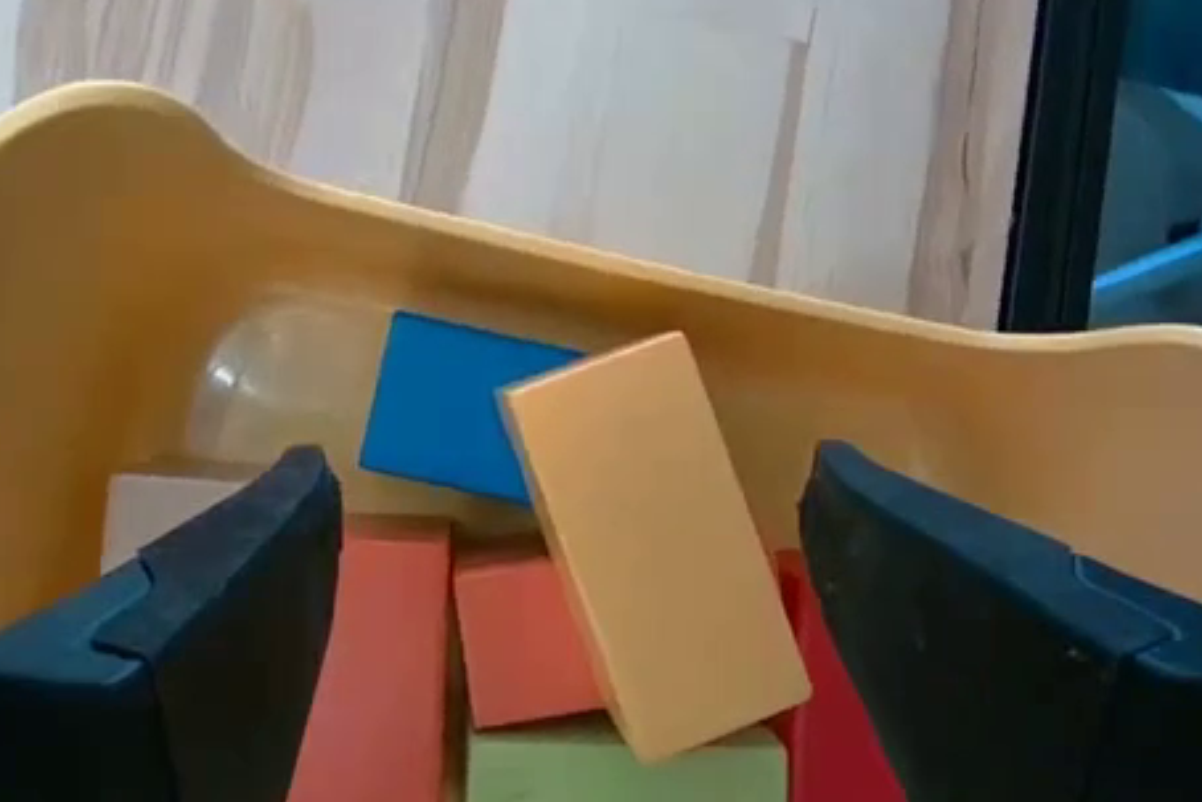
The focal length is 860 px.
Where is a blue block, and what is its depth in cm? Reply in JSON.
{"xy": [443, 401], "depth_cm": 16.4}
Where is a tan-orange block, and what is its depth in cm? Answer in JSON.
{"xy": [649, 541], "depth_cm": 14.1}
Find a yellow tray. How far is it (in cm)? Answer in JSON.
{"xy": [33, 228], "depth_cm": 12.6}
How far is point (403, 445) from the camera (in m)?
0.16
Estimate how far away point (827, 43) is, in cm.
20.4
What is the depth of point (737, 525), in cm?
14.2
